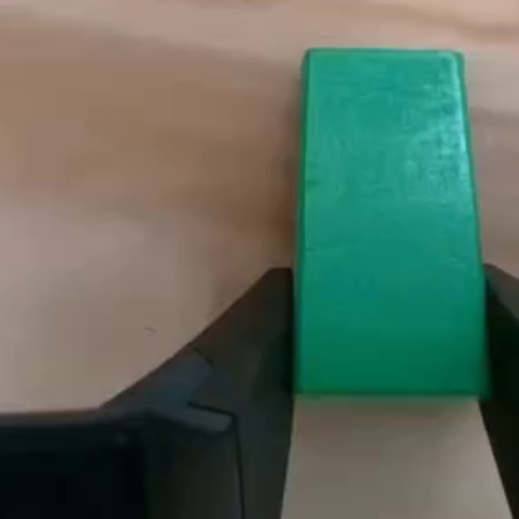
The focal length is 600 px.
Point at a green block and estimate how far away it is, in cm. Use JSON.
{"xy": [387, 221], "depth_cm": 9.8}
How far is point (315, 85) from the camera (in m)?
0.11
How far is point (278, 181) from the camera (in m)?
0.12
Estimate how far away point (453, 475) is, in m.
0.12
